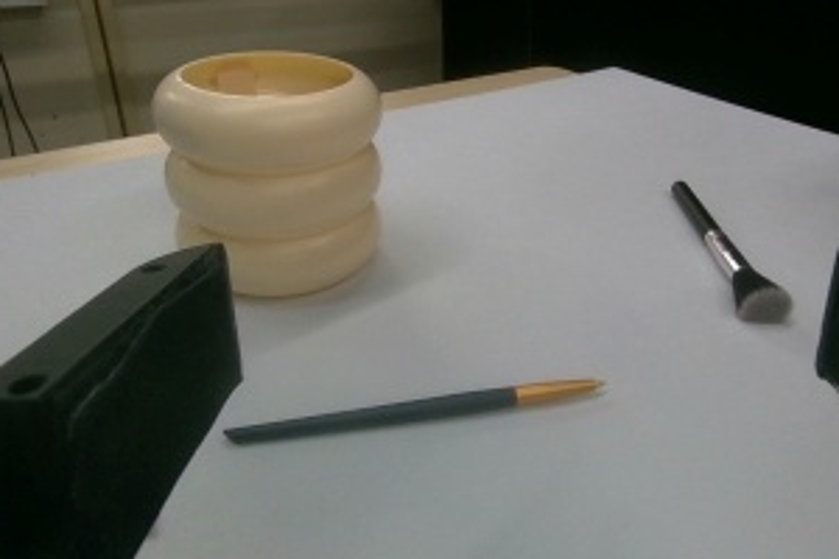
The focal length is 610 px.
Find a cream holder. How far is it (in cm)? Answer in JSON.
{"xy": [267, 115], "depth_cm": 24.8}
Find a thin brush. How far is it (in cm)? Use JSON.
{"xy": [762, 297], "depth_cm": 30.0}
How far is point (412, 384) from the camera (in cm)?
25.0
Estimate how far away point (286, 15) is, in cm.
160.4
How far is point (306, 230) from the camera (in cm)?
27.6
